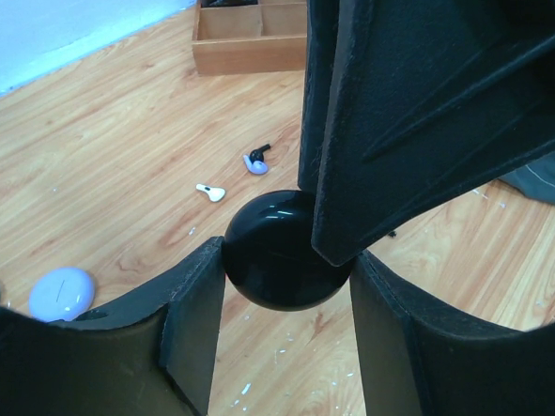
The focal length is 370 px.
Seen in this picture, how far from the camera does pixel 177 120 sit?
45.1 cm

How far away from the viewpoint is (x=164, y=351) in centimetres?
7.9

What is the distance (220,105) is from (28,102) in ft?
0.826

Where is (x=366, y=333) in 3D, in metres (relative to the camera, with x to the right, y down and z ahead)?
(0.027, 0.038, 0.111)

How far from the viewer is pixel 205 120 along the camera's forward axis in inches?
17.68

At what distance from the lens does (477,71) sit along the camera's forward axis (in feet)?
0.263

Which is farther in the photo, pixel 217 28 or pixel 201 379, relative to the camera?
pixel 217 28

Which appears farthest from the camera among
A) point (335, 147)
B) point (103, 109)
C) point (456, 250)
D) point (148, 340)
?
point (103, 109)

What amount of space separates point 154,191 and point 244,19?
0.970 feet

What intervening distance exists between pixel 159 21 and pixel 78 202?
38.9cm

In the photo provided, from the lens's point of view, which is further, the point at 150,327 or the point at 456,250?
the point at 456,250

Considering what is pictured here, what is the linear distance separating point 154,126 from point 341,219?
1.296 ft

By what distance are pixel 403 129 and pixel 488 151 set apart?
2.4 centimetres

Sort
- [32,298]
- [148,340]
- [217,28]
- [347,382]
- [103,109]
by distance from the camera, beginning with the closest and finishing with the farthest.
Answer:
[148,340]
[347,382]
[32,298]
[103,109]
[217,28]

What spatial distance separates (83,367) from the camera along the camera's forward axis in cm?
5.3

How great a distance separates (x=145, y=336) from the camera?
0.069 meters

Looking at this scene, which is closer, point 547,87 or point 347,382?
point 547,87

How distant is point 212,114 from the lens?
456 mm

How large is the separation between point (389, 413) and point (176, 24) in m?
0.630

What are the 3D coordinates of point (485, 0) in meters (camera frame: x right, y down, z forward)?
(0.045, -0.045, 0.076)

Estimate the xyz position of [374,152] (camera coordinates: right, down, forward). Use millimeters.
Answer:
(25, -14, 93)

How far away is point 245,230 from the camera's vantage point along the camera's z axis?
0.416ft

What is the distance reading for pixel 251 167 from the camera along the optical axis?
396mm
